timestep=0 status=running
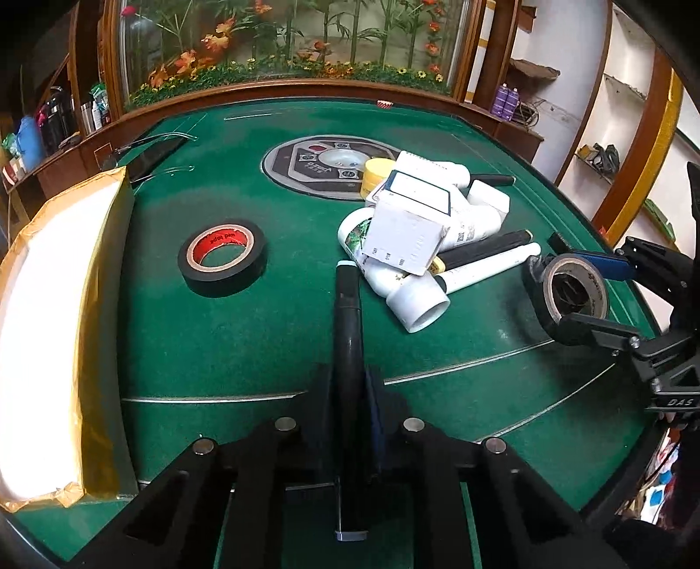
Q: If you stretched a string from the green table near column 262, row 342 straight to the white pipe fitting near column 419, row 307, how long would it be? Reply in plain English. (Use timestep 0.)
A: The actual distance between the green table near column 262, row 342 and the white pipe fitting near column 419, row 307 is close to 8.5 cm.
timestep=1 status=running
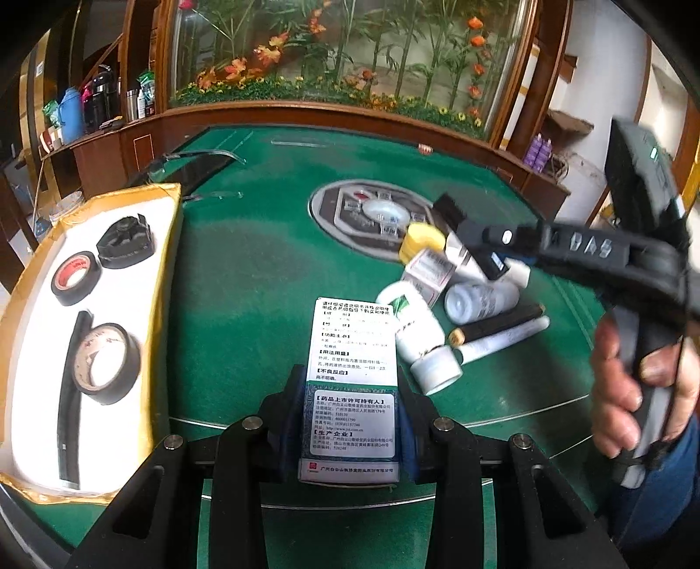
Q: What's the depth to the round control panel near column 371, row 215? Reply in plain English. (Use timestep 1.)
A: The camera is separated from the round control panel near column 371, row 215 by 31.7 cm.
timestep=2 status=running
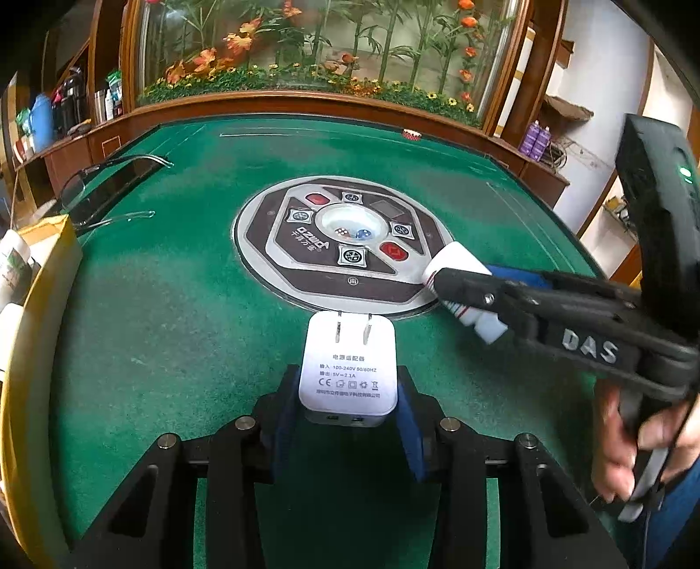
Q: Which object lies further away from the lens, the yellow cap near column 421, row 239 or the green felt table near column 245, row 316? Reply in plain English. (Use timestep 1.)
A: As for the yellow cap near column 421, row 239 and the green felt table near column 245, row 316, the farther away is the yellow cap.
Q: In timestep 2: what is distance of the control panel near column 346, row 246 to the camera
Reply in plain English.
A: The control panel near column 346, row 246 is at a depth of 20.2 cm.
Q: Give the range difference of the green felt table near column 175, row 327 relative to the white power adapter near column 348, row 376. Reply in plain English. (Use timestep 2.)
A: Compared with the white power adapter near column 348, row 376, the green felt table near column 175, row 327 is farther from the lens by 3.0 cm.
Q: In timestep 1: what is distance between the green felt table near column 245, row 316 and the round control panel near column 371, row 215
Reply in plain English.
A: Between the green felt table near column 245, row 316 and the round control panel near column 371, row 215, the distance is 20.2 cm.
